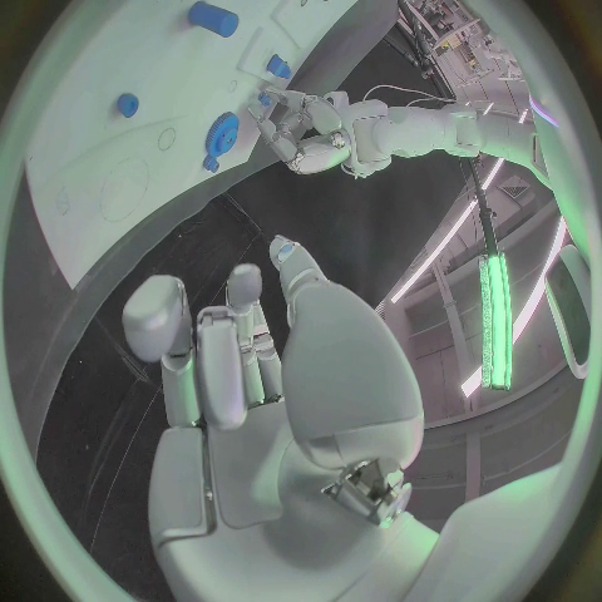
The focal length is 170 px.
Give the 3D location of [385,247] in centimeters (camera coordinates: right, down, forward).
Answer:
(55.9, -25.9, 94.2)

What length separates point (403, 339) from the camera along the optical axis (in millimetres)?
2196

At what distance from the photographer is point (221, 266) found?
0.733 meters

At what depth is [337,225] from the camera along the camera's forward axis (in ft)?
2.878

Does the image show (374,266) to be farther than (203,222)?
Yes

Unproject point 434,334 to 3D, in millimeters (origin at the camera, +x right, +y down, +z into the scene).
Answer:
(2184, 430, 2104)

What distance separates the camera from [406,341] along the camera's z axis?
2273mm

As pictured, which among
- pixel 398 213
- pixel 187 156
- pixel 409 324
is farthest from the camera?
pixel 409 324

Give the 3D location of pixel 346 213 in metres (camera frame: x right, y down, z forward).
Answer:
(0.276, -0.369, 0.837)

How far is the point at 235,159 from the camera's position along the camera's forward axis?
300mm

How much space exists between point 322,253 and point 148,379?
0.990 meters

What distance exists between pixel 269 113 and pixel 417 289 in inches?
133.33

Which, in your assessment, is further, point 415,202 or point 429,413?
point 429,413

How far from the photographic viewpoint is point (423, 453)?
1183mm

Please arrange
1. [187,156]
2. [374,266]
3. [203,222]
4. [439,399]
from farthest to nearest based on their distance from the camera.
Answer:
[439,399]
[374,266]
[203,222]
[187,156]

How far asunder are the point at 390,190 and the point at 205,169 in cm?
88.2

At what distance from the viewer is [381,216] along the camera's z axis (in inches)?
32.69

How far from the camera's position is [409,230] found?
858mm

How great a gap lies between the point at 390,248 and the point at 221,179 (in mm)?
988

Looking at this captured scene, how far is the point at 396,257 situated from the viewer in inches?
38.41

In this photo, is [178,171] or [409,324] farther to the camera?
[409,324]

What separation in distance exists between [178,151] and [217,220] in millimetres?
611

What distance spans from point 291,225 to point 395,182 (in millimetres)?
597
